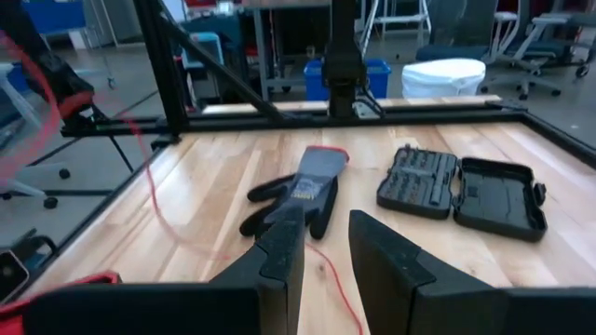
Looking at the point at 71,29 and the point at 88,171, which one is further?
the point at 71,29

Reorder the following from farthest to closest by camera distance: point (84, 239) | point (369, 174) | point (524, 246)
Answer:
point (369, 174) > point (84, 239) > point (524, 246)

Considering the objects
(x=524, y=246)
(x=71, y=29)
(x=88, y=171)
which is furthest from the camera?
(x=71, y=29)

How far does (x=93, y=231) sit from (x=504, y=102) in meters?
0.800

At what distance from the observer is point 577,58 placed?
3358 mm

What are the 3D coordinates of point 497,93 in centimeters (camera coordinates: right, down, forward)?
(203.1, -77.4, 305.8)

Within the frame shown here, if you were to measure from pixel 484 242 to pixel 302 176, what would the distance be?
0.243 metres

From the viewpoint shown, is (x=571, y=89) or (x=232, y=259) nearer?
(x=232, y=259)

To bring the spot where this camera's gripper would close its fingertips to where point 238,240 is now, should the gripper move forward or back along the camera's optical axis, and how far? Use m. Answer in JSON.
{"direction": "forward", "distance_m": 0.252}

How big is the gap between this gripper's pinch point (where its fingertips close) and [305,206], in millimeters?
281

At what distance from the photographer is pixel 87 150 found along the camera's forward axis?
2.493 metres

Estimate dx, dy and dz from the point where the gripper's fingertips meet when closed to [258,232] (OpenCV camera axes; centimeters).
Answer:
(-5.8, 5.5, 24.0)

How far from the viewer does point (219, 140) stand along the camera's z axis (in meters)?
0.625

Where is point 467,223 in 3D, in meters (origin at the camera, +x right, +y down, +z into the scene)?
(0.199, 0.065, 0.355)

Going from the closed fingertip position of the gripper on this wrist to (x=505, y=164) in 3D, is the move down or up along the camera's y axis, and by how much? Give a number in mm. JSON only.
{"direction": "up", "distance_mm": 26}

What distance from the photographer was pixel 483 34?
8.104 ft

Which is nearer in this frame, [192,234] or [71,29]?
[192,234]

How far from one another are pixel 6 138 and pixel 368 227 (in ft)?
10.836

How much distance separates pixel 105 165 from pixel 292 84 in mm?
1595

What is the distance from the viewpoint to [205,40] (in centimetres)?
216.6

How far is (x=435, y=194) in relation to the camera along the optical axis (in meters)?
0.381

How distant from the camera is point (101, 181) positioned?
202.4 cm

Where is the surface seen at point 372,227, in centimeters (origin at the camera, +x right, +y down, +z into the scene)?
(2.1, 1.7, 8.8)

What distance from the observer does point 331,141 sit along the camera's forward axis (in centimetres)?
58.5

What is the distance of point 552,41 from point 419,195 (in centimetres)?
366.7

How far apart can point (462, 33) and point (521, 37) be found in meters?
0.856

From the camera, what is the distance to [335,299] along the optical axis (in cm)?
28.4
